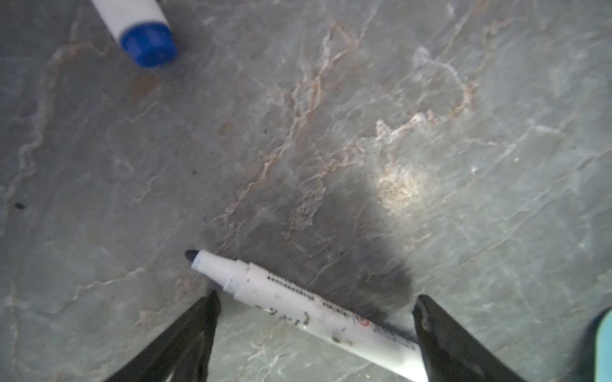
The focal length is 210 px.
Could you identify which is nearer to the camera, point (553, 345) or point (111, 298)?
point (111, 298)

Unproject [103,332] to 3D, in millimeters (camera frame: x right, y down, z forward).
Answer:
(-94, 62, 98)

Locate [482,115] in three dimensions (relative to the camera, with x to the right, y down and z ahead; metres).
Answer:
(0.064, -0.025, 0.080)

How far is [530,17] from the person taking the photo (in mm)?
71

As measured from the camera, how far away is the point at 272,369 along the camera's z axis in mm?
110

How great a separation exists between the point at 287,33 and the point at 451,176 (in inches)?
3.07

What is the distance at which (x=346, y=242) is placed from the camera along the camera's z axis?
9.1 centimetres

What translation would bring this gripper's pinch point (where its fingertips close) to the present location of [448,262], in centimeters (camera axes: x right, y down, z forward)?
(6.3, -1.9, 0.3)

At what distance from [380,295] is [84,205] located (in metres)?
0.126

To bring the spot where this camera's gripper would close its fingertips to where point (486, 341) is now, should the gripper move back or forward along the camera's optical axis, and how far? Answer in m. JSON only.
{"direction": "forward", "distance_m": 0.018}

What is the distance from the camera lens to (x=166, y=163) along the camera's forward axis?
0.078 meters

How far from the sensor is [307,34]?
0.069 m

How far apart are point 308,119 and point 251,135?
2.1 cm

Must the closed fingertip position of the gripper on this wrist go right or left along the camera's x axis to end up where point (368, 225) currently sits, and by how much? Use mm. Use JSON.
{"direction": "right", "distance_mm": 25}

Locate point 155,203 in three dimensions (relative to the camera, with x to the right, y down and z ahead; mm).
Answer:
(-59, 6, 83)

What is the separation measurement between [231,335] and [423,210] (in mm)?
102

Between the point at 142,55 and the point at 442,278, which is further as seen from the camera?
the point at 442,278

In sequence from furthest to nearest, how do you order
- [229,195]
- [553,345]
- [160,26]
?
[553,345] → [229,195] → [160,26]

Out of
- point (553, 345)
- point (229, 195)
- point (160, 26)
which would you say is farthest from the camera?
point (553, 345)

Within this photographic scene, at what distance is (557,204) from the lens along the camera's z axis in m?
0.092

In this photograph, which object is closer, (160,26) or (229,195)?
(160,26)

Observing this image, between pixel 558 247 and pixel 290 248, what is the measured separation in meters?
0.122

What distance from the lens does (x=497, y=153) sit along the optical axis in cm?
8.4

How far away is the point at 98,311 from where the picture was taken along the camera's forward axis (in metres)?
0.095

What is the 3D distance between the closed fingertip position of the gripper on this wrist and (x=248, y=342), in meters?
0.036

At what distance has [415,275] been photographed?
9.8 cm

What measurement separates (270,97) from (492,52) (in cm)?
7.8
